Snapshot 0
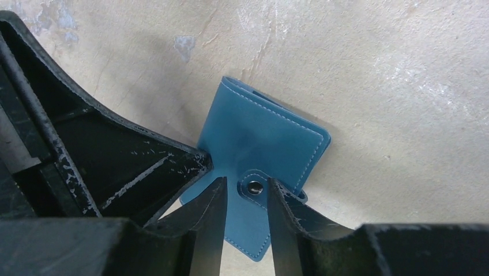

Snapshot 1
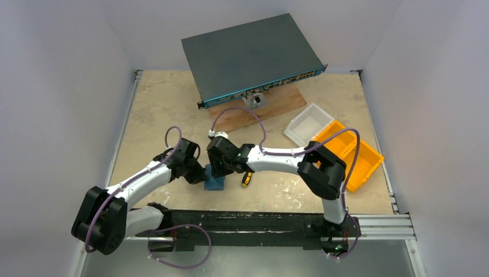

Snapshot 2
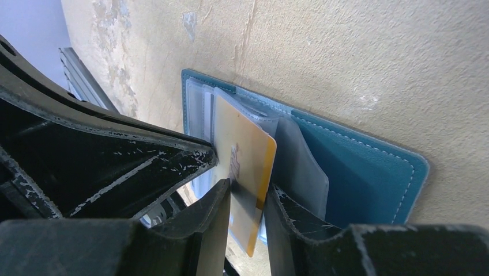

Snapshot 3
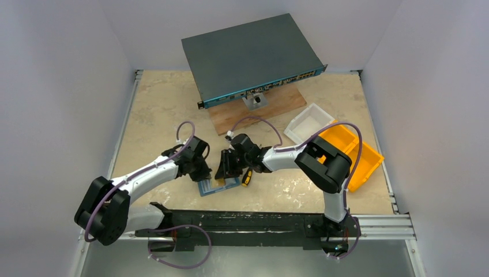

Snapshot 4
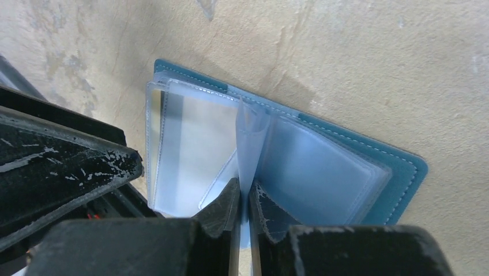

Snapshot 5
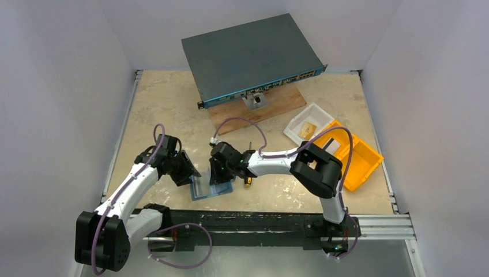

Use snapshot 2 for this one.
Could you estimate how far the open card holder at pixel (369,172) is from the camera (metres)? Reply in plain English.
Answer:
0.101 m from the camera.
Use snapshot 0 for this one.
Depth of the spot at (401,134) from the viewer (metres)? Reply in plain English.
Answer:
Close to 0.142 m.
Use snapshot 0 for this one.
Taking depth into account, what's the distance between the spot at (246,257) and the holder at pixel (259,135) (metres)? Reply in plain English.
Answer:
My estimate is 0.115 m.
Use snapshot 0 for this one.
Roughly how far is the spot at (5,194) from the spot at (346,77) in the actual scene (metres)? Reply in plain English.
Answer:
My estimate is 0.155 m.
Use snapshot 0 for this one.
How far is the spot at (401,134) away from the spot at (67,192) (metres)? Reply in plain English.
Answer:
It's about 0.164 m.
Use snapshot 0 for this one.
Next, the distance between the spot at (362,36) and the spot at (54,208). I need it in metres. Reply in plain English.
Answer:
It comes to 0.161 m.
